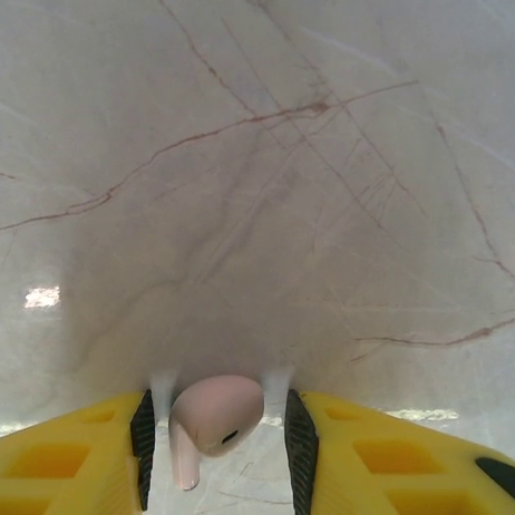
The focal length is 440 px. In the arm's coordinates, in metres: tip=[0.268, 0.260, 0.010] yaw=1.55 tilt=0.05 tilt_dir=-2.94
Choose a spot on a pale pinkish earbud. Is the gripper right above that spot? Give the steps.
Pale pinkish earbud: at (219, 409)
Spot straight below the gripper: (219, 414)
Offset right in the picture ≈ 0.000 m
Offset up in the picture ≈ 0.008 m
Picture right, in the arm's axes = (cos(yaw), sin(yaw)) = (cos(1.55), sin(1.55)) = (0.021, 1.000)
Picture up, in the arm's axes = (-sin(yaw), cos(yaw)) = (-1.000, 0.021)
Move = offset right × picture right + offset up × picture up = 0.000 × (0.021, 1.000) + 0.008 × (-1.000, 0.021) = (-0.008, 0.000) m
New position = tip + move = (0.268, 0.260) + (-0.008, 0.000) = (0.260, 0.260) m
Length of the move = √((-0.008)² + 0.000²) = 0.008 m
Lined up (within 0.02 m)? 0.008 < 0.02, so yes
